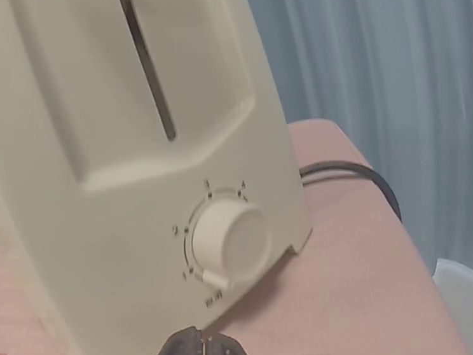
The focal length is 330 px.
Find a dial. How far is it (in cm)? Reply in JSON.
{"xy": [230, 237], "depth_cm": 10.4}
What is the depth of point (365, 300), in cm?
11.3
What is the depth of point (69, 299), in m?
0.09
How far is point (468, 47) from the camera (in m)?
0.67
